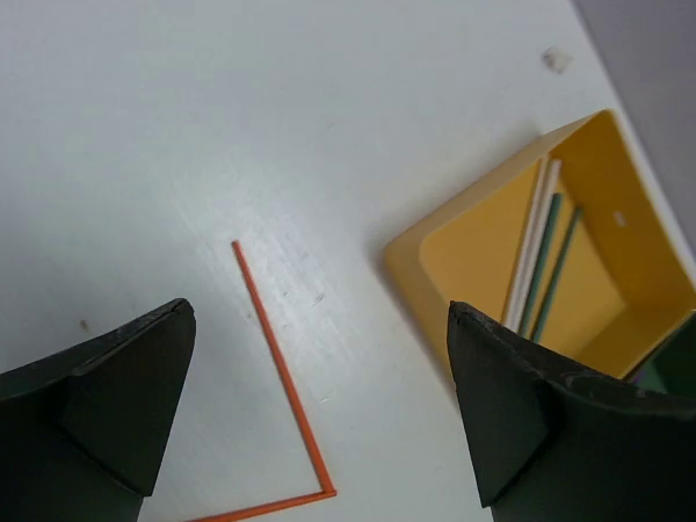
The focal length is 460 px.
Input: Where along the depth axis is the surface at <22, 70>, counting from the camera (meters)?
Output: 0.267 meters
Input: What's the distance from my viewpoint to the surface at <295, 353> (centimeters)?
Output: 32.0 centimeters
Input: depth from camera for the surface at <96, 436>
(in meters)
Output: 0.088 meters
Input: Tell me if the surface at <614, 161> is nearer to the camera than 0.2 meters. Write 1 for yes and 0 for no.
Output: 0
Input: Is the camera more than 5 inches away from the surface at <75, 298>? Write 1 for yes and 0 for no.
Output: 1
